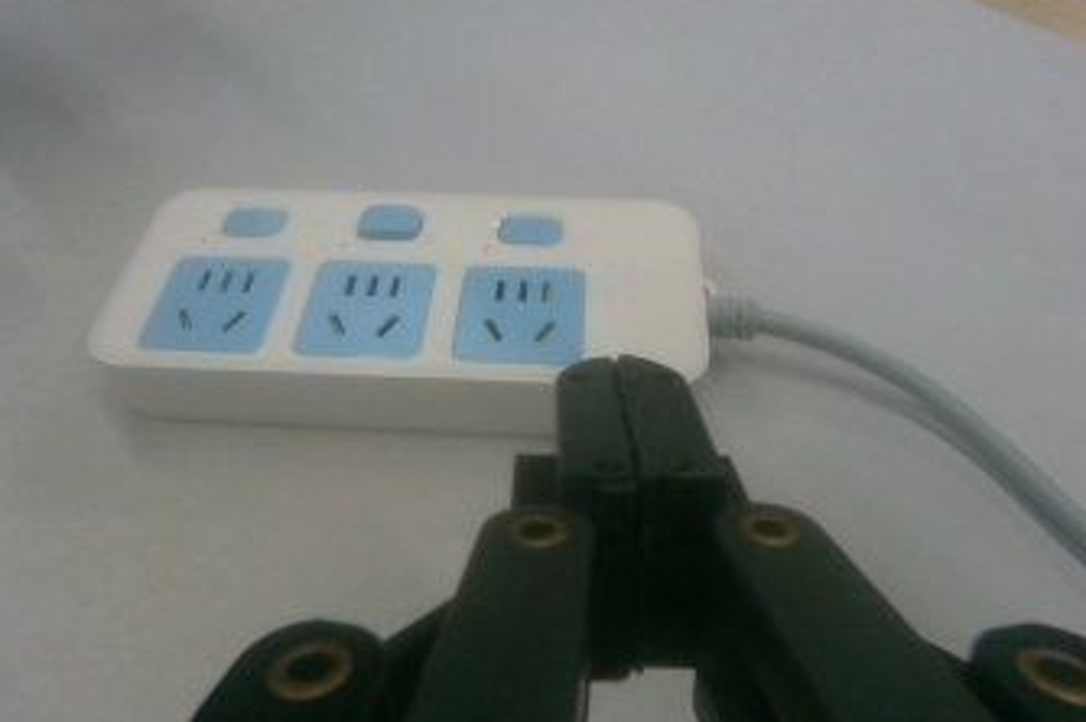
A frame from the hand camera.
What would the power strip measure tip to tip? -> Roughly 16.5 centimetres.
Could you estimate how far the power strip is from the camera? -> The camera is 19.2 centimetres from the power strip.
